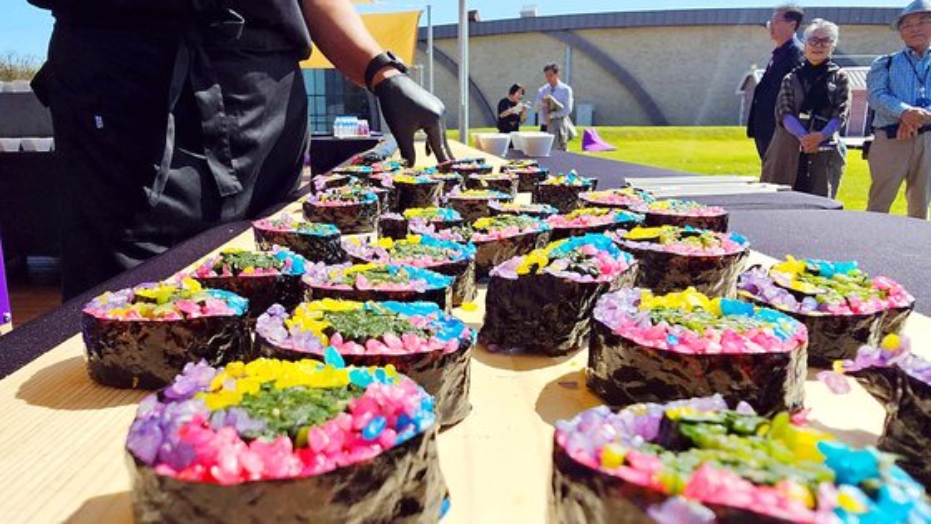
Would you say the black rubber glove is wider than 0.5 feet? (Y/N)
N

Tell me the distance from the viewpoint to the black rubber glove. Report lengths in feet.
It's roughly 5.7 feet from the lens.

